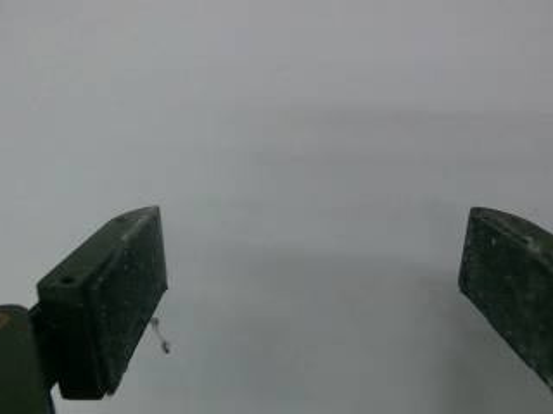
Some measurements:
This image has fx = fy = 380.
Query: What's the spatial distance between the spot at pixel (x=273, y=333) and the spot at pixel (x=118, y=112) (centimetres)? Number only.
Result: 12.2
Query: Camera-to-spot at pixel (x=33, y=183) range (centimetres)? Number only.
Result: 16.1
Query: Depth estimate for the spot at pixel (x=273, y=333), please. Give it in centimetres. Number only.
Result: 11.3
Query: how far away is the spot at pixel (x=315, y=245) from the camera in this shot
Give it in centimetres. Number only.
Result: 12.5
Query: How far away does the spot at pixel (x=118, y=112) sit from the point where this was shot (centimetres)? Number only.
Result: 17.1
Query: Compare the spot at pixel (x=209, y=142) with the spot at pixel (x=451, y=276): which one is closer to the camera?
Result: spot at pixel (x=451, y=276)
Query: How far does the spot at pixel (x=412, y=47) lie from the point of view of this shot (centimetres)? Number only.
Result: 15.5
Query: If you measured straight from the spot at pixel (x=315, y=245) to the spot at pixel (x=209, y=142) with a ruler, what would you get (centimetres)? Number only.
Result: 6.2
